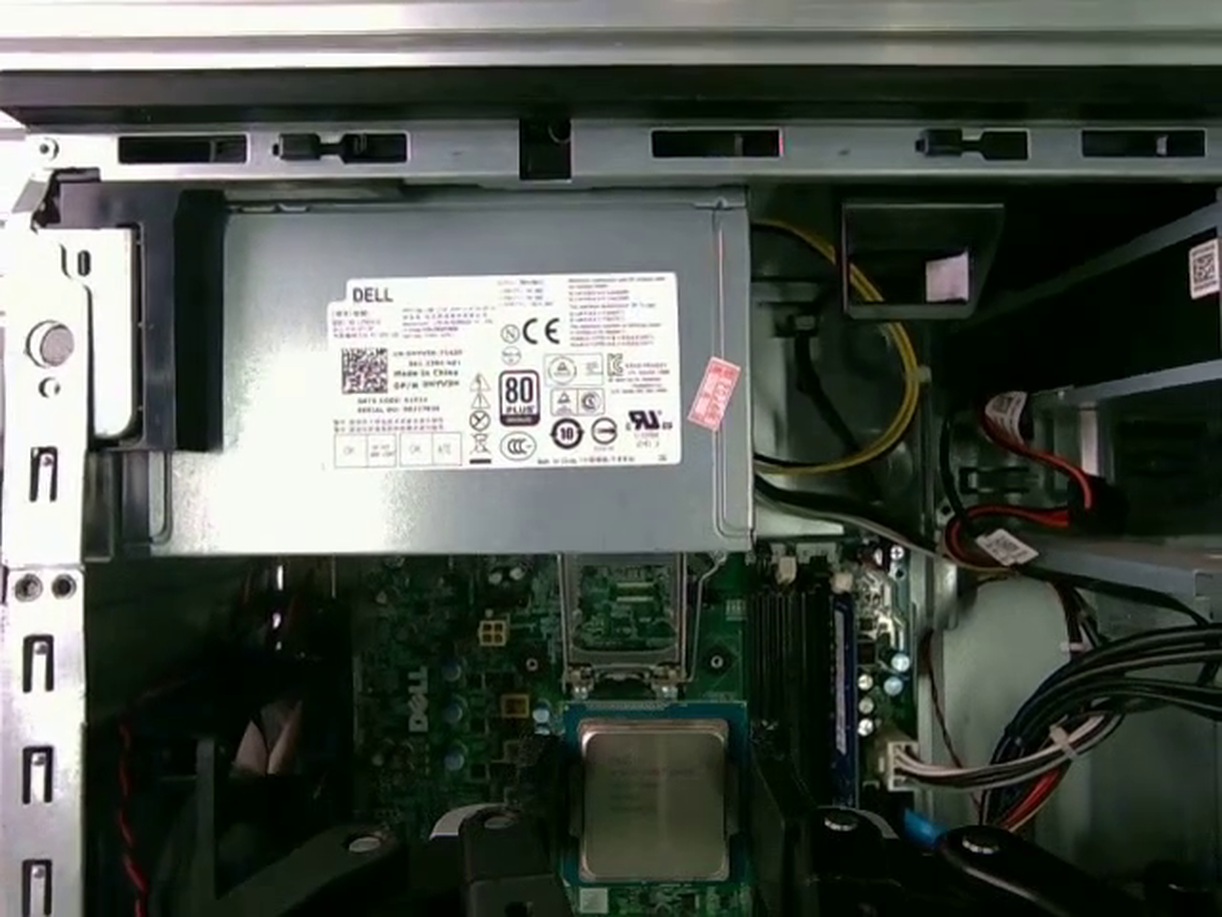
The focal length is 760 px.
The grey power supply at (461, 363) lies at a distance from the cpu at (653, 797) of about 0.10 meters.
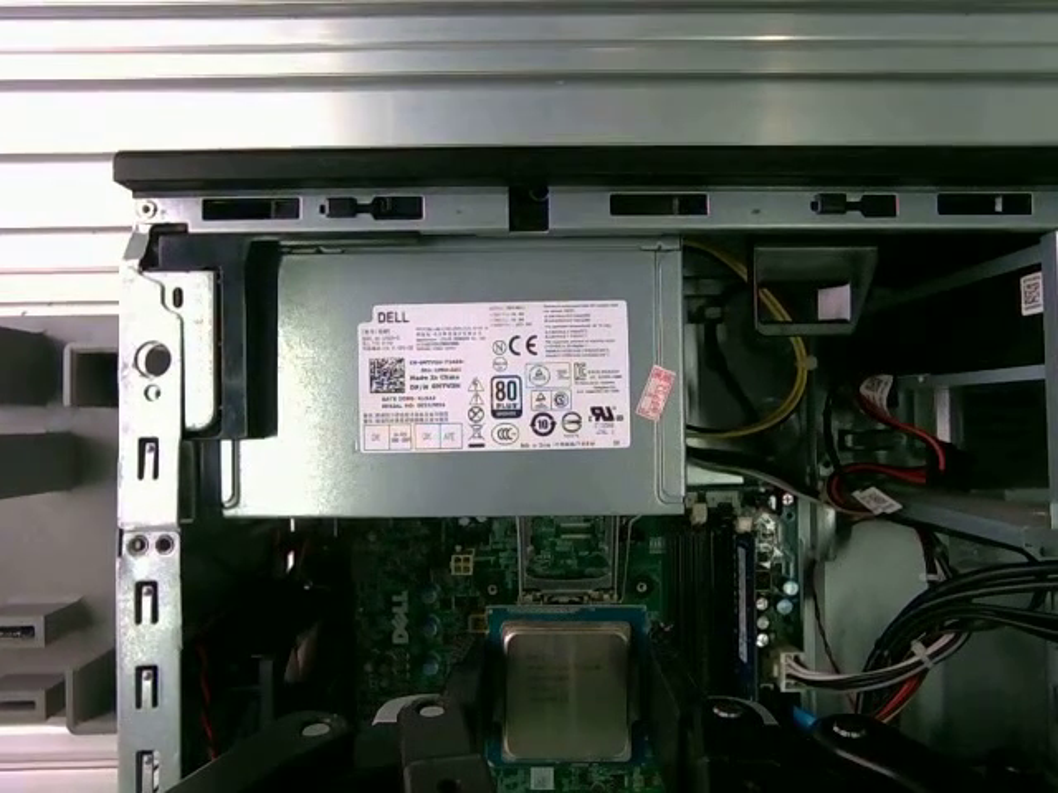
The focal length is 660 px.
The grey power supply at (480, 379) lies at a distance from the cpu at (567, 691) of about 0.09 meters.
